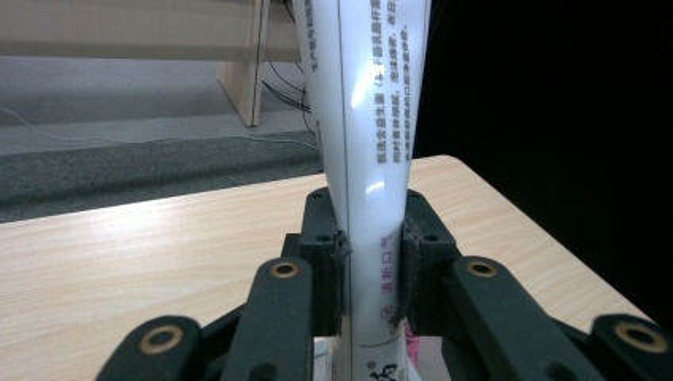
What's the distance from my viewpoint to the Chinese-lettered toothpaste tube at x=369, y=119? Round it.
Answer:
Around 0.08 meters.
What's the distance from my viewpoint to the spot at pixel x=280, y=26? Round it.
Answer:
Around 1.42 meters.
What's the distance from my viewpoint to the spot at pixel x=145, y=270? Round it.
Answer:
Around 0.28 meters.
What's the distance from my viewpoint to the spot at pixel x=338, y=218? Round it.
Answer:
Around 0.09 meters.
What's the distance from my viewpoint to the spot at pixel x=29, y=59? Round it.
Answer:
Around 1.65 meters.
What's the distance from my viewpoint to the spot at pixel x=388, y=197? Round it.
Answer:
Around 0.09 meters.
